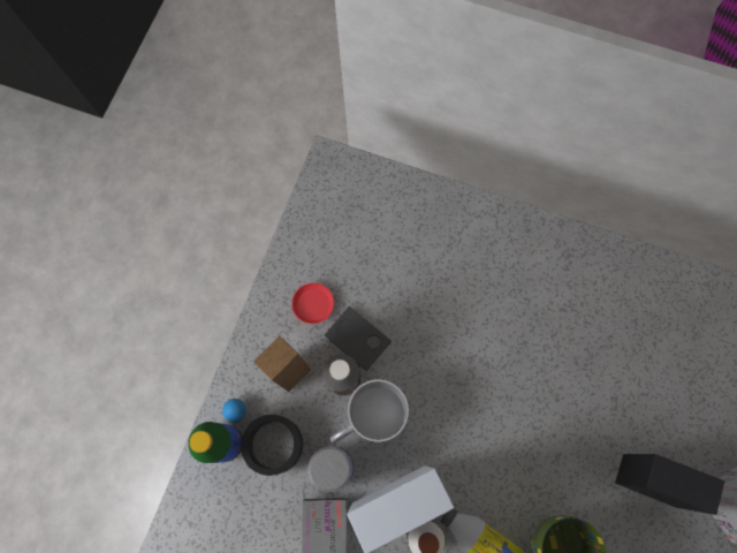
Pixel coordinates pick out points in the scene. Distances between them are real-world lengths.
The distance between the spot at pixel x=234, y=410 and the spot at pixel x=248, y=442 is 58 mm.
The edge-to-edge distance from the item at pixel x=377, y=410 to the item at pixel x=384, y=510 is 63 mm.
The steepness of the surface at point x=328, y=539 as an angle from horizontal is 0 degrees.
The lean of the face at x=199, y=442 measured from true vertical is 90 degrees.
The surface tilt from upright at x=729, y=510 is 0 degrees.
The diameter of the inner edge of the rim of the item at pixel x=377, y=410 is 91 mm.
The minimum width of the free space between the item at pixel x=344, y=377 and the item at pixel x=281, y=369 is 30 mm.
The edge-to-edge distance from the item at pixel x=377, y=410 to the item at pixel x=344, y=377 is 6 mm.
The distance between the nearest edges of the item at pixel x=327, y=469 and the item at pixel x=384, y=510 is 31 mm.
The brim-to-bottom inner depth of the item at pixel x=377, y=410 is 84 mm.
